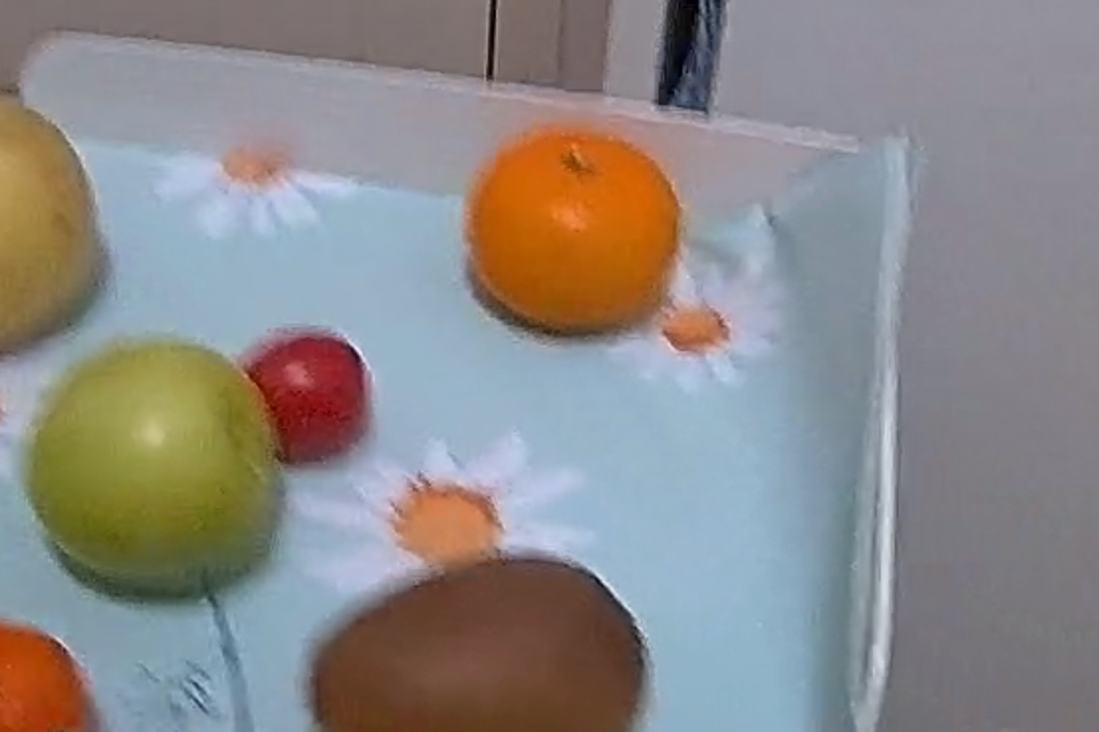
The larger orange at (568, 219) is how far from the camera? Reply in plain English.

The larger orange at (568, 219) lies at roughly 39.2 cm from the camera.

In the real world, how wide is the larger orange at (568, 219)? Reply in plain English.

The true width of the larger orange at (568, 219) is 5.8 cm.

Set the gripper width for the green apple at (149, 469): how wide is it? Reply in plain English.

To grasp the green apple at (149, 469), the gripper must open about 5.6 cm.

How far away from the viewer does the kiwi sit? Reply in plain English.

From where the picture was taken, the kiwi is about 27.8 cm away.

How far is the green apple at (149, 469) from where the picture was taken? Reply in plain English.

As far as I can tell, the green apple at (149, 469) is 30.4 cm from the camera.

